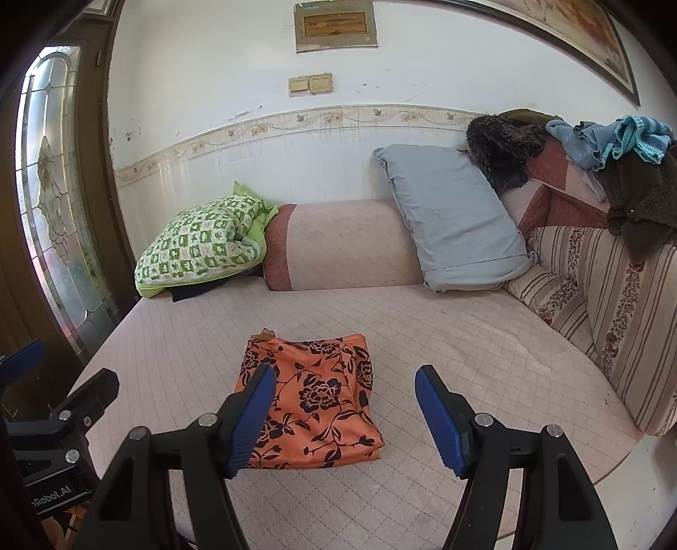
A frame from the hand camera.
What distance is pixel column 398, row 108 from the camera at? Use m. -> around 0.795 m
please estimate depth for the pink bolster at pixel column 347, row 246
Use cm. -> around 78.2 cm
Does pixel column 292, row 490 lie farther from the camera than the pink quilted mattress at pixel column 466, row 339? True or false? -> false
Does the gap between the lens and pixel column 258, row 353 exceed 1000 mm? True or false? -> false
